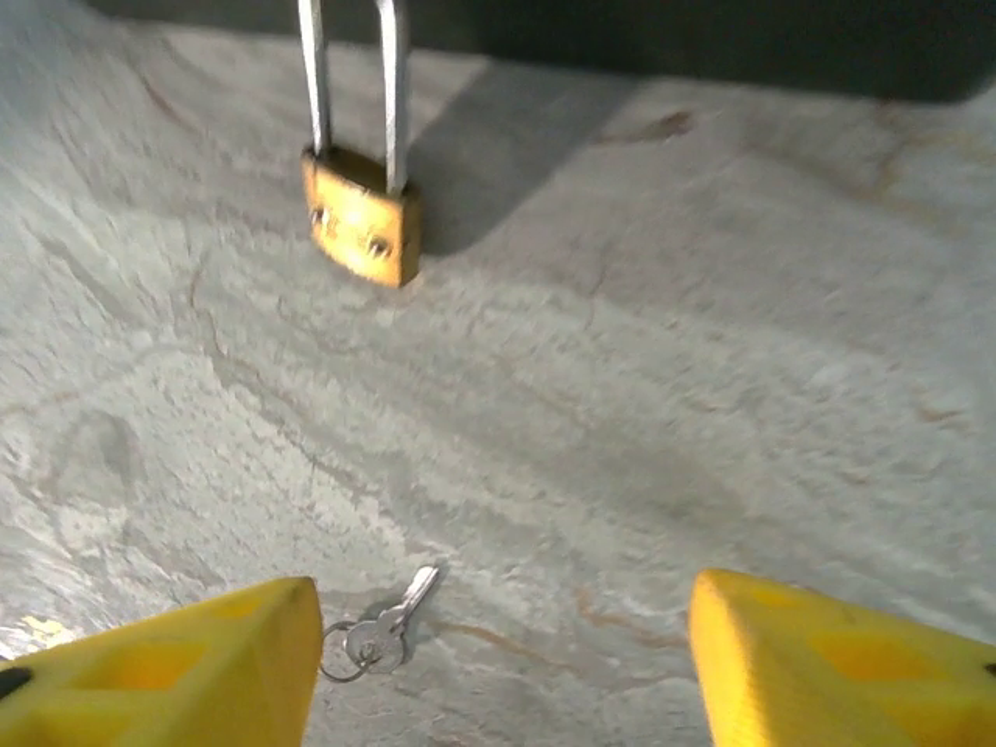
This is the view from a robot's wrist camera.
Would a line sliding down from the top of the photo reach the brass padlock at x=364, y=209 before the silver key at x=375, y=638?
yes
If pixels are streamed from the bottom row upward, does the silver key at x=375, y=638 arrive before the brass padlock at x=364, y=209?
yes
